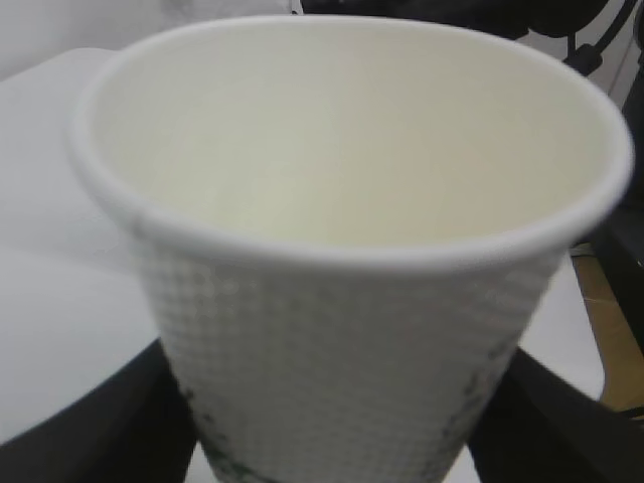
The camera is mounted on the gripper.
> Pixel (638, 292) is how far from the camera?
I'd estimate 33.8 cm.
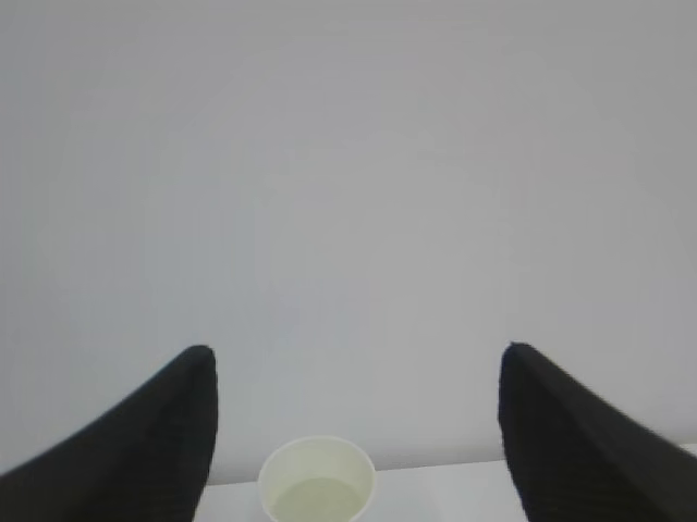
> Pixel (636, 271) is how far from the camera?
I'd estimate 50.6 cm.
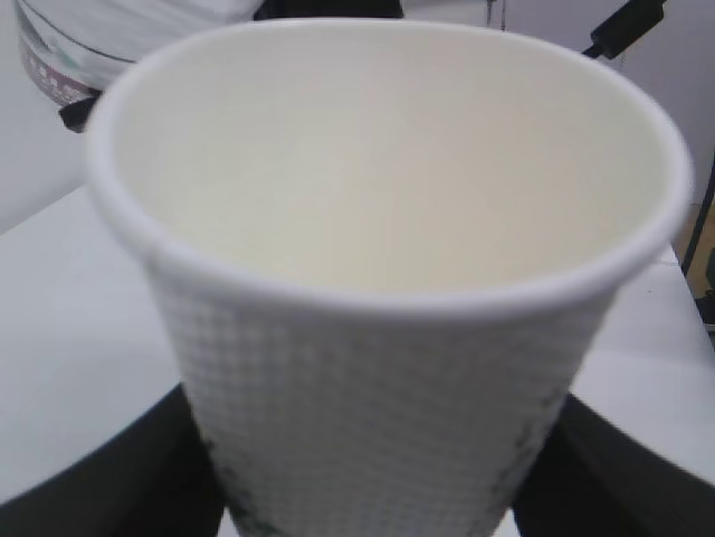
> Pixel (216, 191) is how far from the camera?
I'd estimate 10.1 cm.
